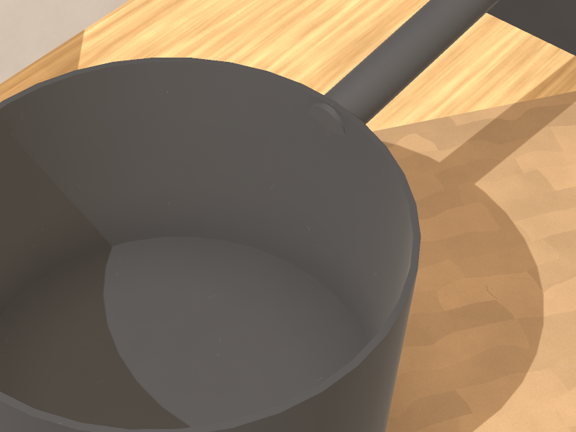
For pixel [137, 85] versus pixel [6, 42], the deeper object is pixel [6, 42].
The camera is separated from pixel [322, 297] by 614mm.
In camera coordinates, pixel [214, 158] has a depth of 599mm.
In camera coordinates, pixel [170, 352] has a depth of 588mm.
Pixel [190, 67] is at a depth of 563mm.
